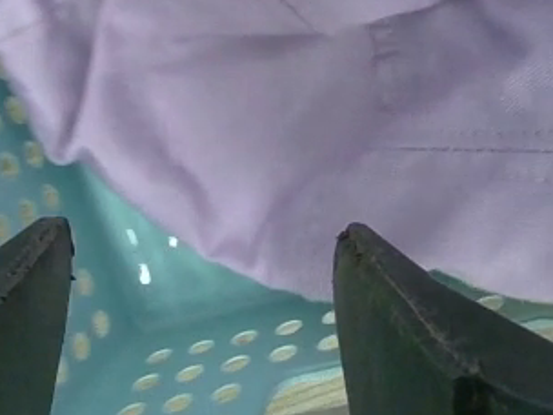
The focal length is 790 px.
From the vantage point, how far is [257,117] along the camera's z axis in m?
0.217

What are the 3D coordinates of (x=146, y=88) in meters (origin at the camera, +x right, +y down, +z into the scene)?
(-0.036, -0.033, 0.215)

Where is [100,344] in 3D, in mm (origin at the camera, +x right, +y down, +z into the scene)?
(-57, 44, 253)

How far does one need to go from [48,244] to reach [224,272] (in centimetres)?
14.0

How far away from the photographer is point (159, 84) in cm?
21.5

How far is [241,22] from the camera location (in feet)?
0.674

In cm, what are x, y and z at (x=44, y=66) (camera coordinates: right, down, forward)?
(-6.4, -3.9, 20.9)

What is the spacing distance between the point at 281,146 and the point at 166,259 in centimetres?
7.2

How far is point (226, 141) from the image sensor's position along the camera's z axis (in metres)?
0.219

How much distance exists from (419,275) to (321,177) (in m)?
0.101

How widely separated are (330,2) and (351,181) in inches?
1.84

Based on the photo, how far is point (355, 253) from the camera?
0.427 feet

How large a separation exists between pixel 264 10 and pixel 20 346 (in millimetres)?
121

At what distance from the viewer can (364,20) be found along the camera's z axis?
0.648 ft

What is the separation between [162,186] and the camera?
0.223 m

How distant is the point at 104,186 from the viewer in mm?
264

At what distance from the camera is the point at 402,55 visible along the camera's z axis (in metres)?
0.201
